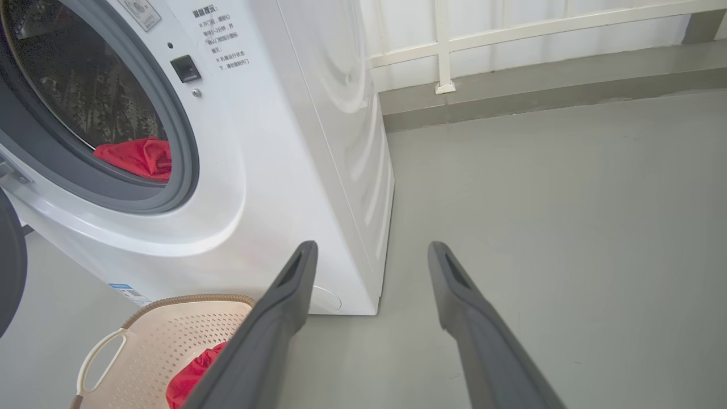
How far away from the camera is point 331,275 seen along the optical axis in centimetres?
39.9

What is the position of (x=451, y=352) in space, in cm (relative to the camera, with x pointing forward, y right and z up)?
(41.6, 12.8, -22.4)

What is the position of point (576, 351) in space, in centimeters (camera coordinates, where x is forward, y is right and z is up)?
(37.7, 29.1, -20.6)

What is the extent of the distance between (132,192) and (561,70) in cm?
116.7

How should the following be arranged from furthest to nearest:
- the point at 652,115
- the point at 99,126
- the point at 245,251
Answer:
1. the point at 652,115
2. the point at 99,126
3. the point at 245,251

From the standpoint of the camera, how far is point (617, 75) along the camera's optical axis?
79.1 cm

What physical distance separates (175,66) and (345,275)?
30.9 cm

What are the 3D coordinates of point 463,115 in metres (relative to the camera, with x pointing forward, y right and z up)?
(0.891, 0.311, 0.280)

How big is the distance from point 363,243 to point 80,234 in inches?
18.31

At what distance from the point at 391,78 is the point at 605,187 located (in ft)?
2.322

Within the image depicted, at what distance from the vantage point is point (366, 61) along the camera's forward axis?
530 millimetres

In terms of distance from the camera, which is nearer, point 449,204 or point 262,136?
point 262,136

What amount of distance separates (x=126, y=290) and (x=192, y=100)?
529mm

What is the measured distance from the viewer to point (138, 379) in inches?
17.68

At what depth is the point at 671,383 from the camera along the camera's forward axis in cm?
32.0

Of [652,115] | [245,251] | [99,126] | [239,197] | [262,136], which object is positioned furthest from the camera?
[652,115]

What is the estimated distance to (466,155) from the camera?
0.789 m

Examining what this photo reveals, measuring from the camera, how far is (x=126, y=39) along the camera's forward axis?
9.31 inches

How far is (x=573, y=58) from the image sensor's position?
0.919m

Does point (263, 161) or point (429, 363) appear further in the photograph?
point (429, 363)

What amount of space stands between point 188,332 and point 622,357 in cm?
69.0

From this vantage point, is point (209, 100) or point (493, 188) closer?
point (209, 100)

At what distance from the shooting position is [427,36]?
0.880 meters
